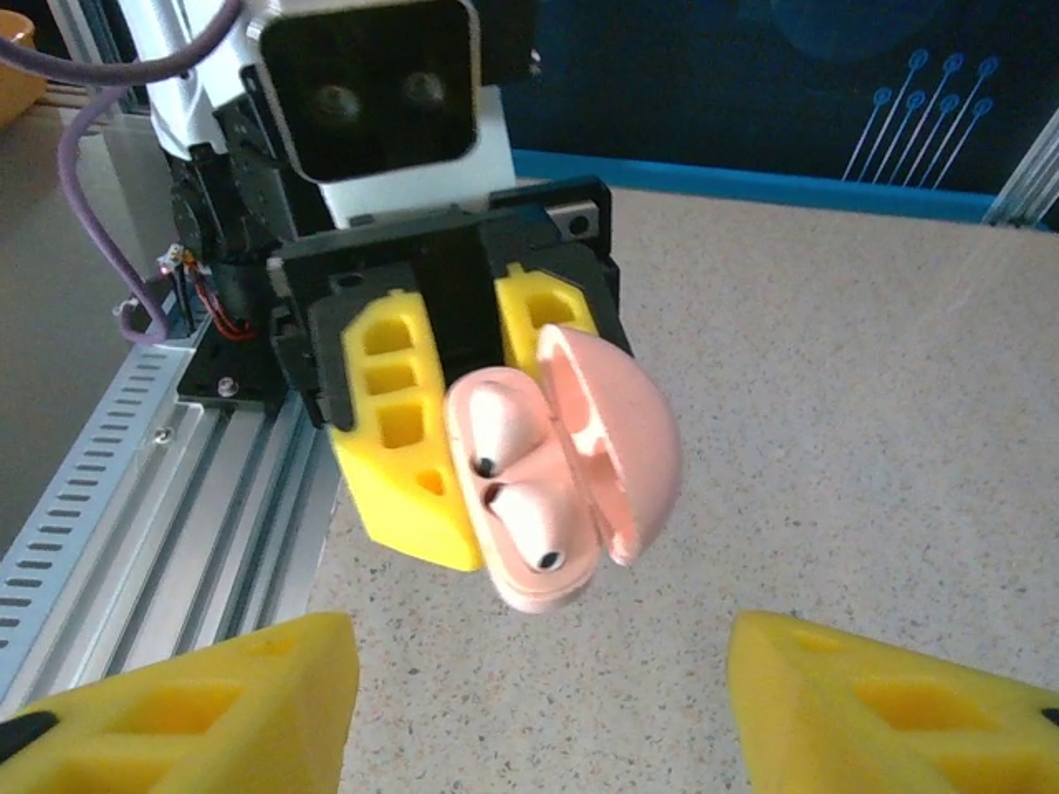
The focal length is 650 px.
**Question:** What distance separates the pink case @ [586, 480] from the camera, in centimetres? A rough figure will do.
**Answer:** 12 centimetres

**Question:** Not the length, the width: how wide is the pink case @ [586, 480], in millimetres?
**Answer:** 43 millimetres

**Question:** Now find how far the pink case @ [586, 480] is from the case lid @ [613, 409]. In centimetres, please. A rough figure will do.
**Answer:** 2 centimetres

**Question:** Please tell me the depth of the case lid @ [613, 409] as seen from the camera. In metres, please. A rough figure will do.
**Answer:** 0.11 metres

